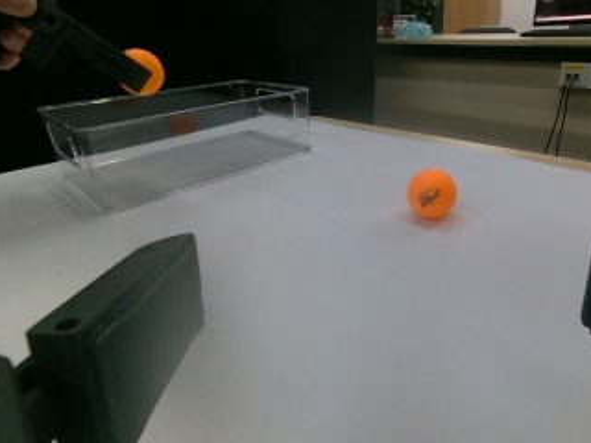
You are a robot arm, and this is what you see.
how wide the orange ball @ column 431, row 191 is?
around 3.9 centimetres
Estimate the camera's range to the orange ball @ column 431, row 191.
around 31.2 centimetres
